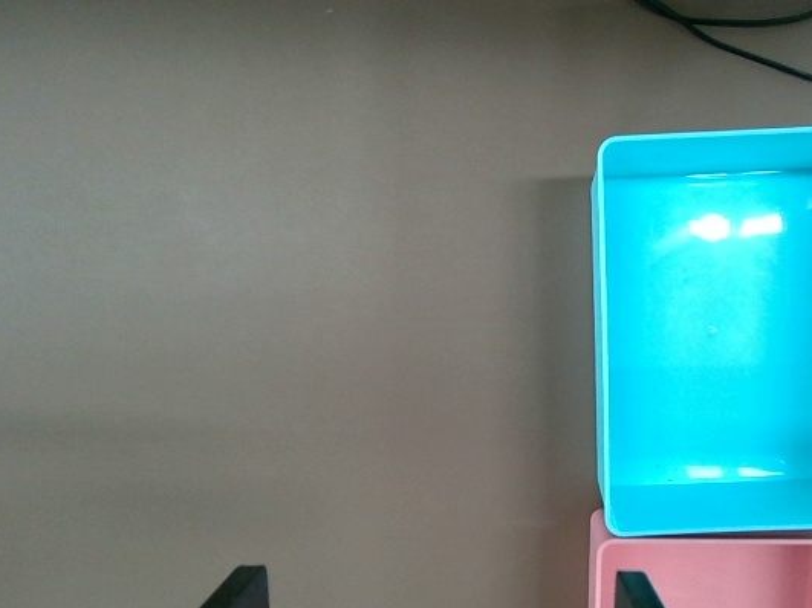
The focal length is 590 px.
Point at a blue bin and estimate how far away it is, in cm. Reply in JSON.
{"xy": [751, 248], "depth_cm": 55.6}
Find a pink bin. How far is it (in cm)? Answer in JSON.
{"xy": [795, 602], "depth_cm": 58.8}
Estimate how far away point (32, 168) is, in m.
0.567
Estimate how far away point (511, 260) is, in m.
0.563
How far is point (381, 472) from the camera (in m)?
0.589
